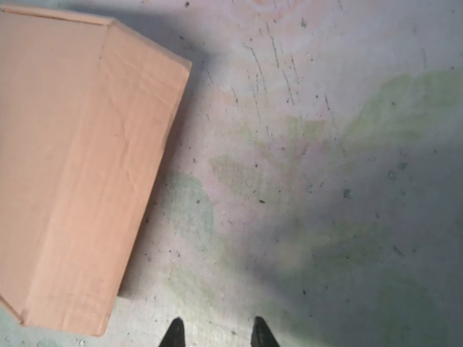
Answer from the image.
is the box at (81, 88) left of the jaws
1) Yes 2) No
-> 1
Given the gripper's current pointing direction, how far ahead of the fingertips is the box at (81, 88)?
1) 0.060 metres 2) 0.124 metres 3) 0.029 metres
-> 1
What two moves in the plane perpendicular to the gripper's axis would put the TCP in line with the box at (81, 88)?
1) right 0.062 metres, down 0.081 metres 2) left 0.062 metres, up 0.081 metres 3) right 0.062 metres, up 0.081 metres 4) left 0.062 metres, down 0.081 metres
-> 2
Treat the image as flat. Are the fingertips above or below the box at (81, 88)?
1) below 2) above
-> 1
